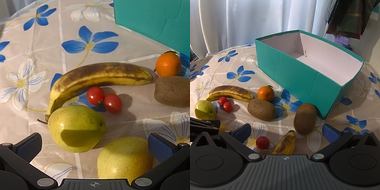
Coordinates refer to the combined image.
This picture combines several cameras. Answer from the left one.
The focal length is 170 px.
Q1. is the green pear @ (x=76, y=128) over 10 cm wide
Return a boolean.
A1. False

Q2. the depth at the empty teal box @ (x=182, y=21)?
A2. 22.2 cm.

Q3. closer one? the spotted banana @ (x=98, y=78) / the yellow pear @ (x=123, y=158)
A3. The yellow pear.

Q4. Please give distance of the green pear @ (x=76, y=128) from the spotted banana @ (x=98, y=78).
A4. 9.1 cm.

